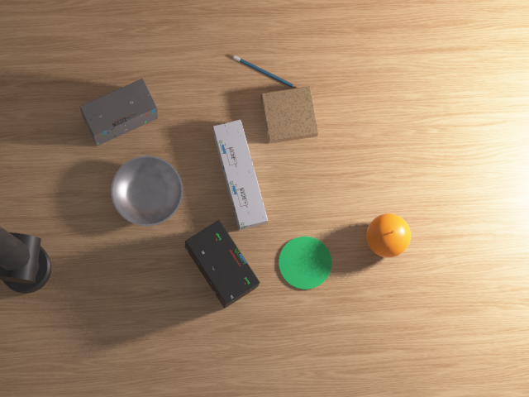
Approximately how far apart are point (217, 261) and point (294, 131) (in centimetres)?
28.4

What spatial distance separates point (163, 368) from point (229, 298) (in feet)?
0.586

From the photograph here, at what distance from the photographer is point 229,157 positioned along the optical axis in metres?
2.363

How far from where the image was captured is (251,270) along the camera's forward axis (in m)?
2.284

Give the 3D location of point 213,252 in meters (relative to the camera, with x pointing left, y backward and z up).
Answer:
(0.087, -2.285, -0.093)

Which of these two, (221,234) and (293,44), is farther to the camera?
(293,44)

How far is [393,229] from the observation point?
7.616 feet

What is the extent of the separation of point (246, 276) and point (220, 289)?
0.166 feet

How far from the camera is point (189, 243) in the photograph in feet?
7.497

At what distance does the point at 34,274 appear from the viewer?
7.202 feet

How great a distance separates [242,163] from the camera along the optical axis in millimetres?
2363

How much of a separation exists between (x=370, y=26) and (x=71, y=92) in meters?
0.562

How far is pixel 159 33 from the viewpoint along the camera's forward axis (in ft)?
7.976

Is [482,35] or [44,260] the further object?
[482,35]

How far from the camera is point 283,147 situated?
240.8cm

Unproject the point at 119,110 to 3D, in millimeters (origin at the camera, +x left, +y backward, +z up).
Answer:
(253, -2320, 153)
